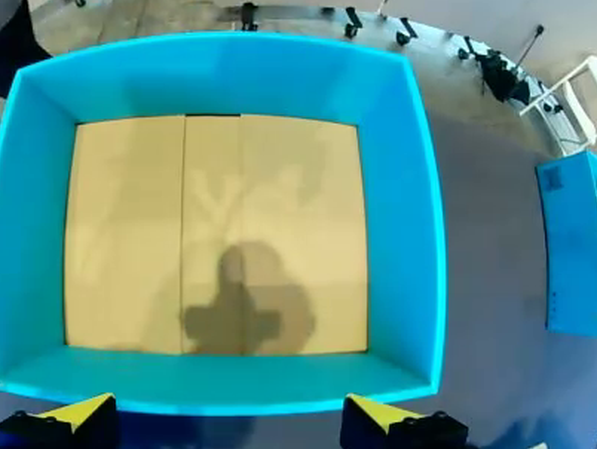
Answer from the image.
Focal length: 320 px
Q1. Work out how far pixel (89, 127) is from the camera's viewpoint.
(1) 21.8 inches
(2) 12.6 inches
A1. 2

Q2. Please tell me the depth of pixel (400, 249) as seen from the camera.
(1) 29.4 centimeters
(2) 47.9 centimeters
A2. 1

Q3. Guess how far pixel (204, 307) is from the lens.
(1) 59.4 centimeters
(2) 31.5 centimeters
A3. 2

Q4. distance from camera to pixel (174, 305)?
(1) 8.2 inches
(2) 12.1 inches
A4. 2

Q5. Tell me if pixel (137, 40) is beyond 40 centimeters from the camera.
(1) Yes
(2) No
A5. 2

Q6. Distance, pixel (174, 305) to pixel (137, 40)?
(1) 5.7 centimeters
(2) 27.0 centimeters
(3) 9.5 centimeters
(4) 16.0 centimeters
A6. 2

